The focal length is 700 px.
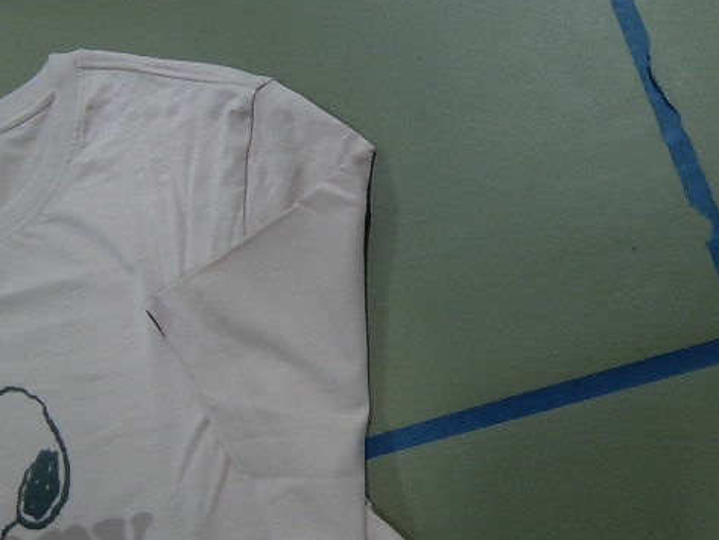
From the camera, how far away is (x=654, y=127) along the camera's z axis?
1.029ft

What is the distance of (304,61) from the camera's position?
381 mm

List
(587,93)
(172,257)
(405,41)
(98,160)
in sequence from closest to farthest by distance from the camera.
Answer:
(587,93), (405,41), (172,257), (98,160)

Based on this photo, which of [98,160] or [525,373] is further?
[98,160]

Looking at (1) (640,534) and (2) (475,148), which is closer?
(1) (640,534)

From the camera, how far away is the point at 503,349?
32.1cm

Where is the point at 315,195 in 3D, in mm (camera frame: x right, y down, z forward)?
(-23, -39, 364)

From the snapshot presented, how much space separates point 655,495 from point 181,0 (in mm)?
363

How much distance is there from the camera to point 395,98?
14.17 inches

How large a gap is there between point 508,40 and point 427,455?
0.673ft

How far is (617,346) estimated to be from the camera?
0.305m

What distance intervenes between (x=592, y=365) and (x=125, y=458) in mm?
241

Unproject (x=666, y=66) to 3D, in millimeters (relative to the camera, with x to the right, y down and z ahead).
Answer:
(142, -94, 316)

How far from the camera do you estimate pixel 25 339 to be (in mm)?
412

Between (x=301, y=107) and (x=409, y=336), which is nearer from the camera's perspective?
(x=409, y=336)

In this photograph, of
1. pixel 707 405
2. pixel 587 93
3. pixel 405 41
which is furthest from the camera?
pixel 405 41

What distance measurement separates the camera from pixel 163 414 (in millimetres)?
374

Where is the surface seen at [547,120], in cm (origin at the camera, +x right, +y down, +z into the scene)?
(9.1, -7.2, 33.1)

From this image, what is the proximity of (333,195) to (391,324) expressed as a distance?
0.239ft

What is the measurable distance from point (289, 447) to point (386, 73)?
7.70 inches

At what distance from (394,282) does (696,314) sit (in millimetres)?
137

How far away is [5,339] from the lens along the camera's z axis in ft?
1.367

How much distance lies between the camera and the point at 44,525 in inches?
15.23
